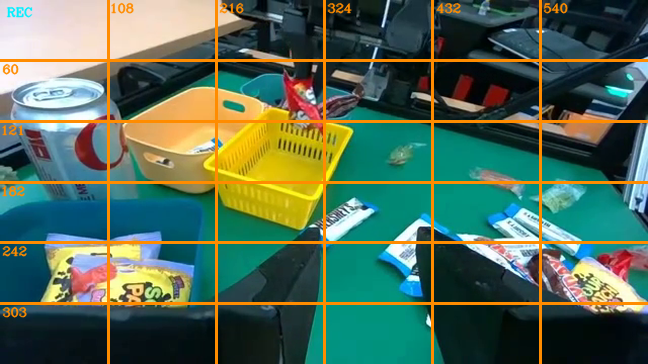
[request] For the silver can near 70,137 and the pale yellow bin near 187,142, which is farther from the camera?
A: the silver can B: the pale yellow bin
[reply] B
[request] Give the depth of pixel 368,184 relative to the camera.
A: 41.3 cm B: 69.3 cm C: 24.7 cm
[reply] A
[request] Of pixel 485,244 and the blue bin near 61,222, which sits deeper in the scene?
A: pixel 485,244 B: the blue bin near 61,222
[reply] A
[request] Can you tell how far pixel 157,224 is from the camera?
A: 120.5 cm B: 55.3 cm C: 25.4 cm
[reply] C
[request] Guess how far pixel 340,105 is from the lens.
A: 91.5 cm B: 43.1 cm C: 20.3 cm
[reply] B
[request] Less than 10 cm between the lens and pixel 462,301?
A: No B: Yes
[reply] B
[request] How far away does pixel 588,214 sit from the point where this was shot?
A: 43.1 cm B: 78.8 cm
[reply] A
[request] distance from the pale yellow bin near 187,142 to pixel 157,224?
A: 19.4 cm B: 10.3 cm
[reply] A
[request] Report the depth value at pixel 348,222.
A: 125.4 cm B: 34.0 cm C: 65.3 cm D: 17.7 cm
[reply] B
